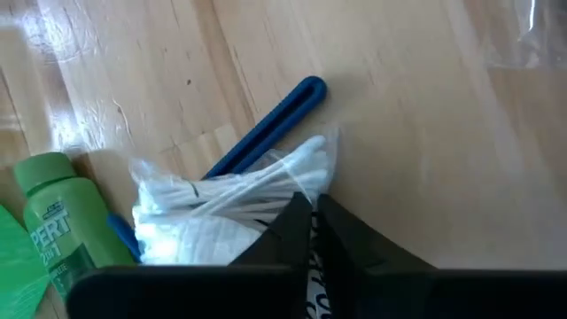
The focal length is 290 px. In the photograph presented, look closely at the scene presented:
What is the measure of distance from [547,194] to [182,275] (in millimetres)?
110

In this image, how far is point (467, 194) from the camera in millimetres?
96

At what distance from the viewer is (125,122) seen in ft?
0.445

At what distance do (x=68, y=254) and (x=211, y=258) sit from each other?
0.074 meters

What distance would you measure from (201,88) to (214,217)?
5.5 centimetres

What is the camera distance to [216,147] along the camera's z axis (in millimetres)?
122

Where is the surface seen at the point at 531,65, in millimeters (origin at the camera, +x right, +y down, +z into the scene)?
(75, -30, 87)

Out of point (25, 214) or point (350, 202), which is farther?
point (25, 214)

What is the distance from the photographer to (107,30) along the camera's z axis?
0.436ft

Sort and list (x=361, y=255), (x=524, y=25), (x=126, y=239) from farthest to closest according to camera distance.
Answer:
(x=126, y=239), (x=524, y=25), (x=361, y=255)

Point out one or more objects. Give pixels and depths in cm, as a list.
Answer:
- small green bottle [62,226]: 12.8 cm
- blue razor handle [270,128]: 11.0 cm

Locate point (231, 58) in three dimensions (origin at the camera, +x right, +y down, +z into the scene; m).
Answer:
(-0.022, -0.042, 0.116)

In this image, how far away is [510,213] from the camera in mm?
93

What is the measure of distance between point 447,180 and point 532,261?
0.120ft

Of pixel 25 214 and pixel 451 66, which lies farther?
pixel 25 214

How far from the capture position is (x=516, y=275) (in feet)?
0.114

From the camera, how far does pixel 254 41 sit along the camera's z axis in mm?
112

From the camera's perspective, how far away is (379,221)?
106 mm
